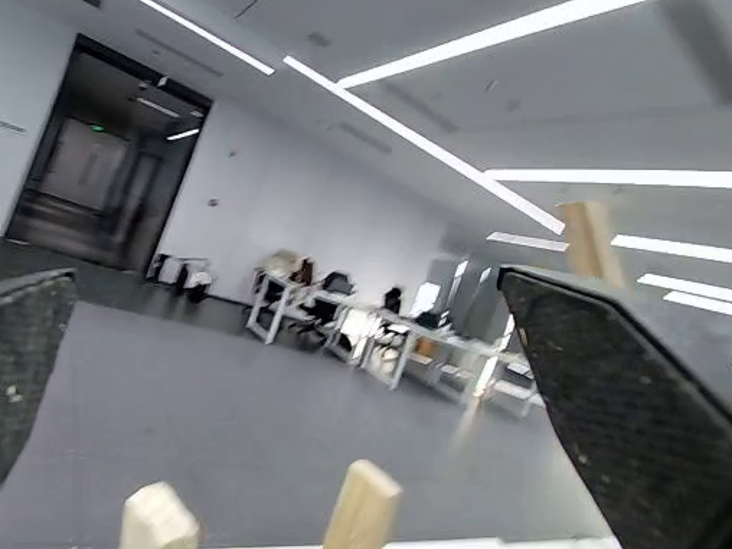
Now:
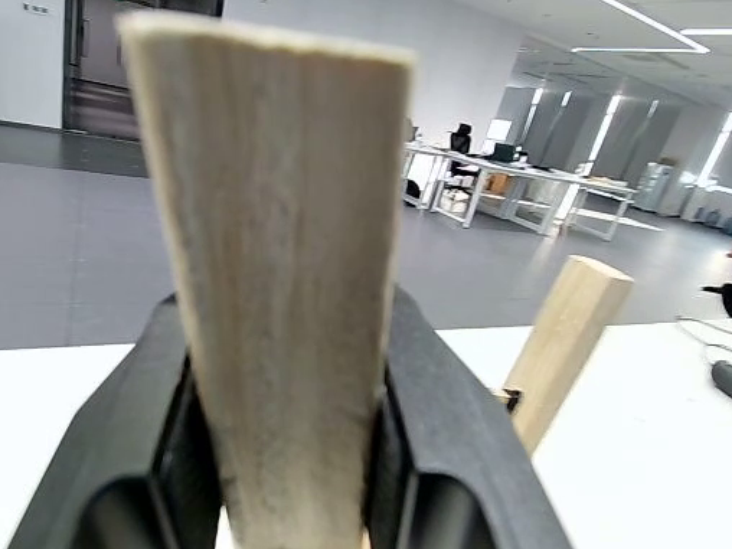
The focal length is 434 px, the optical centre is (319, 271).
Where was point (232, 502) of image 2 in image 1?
out of view
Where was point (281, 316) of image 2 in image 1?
out of view
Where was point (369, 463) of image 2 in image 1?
moved
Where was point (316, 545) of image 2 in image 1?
out of view
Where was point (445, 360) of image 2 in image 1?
moved
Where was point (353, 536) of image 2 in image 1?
out of view
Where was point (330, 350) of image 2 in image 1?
out of view
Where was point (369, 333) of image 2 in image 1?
moved
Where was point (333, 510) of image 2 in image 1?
out of view
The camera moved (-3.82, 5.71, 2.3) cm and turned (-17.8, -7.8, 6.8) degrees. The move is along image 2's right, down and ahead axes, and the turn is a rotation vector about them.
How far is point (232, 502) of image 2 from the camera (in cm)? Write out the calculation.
Same point in image 1: out of view, so can't triangulate
Estimated depth ≈ 6.8 cm
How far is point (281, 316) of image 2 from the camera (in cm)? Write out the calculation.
Same point in image 1: out of view, so can't triangulate
Estimated depth ≈ 5.6 cm
